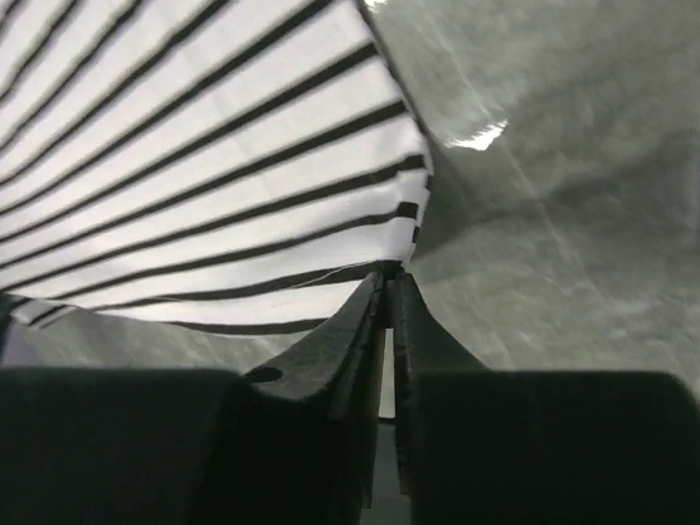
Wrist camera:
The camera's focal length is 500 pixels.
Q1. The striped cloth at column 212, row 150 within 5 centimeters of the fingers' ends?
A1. nope

